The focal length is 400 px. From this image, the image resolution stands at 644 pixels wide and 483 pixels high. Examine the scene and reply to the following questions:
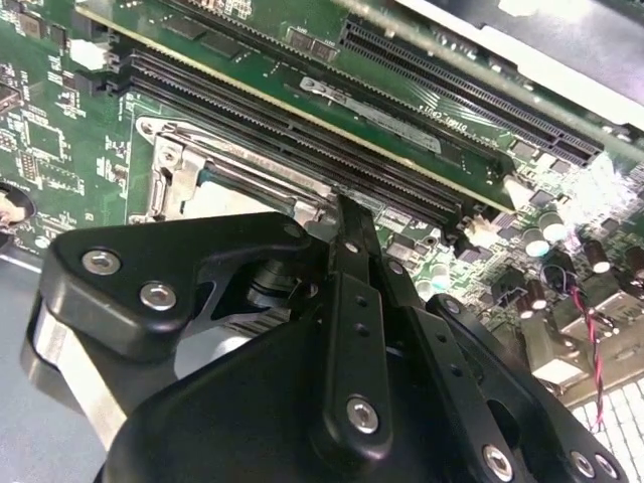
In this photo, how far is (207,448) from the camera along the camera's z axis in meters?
0.06

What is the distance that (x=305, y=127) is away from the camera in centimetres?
14.7

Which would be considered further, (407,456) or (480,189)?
(480,189)

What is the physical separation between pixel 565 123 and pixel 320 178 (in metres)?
0.09

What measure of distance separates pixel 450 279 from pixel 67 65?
183mm

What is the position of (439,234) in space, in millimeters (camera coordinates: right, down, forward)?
(51, -2, 172)

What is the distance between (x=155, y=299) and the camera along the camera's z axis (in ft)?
0.23

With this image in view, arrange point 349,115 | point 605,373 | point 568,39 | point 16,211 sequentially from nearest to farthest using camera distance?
point 568,39 → point 349,115 → point 605,373 → point 16,211

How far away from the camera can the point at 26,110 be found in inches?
6.60

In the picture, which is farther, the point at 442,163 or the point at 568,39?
the point at 442,163

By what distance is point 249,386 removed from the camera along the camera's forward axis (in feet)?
0.22

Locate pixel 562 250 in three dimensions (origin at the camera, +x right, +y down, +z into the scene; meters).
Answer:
(0.101, 0.004, 0.165)

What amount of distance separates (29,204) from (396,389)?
8.33 inches

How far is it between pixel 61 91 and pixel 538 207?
0.20 meters

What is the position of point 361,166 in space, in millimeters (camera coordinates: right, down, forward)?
(16, -28, 153)

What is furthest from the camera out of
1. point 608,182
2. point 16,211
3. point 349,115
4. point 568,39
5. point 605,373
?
point 16,211

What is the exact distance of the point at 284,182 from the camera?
16.6 centimetres

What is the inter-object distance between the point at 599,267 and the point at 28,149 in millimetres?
250

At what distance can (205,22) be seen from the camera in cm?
12.5

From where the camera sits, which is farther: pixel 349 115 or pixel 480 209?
pixel 480 209

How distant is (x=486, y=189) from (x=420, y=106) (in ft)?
0.13

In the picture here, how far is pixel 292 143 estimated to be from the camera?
15.4 centimetres

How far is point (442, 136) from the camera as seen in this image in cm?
13.5
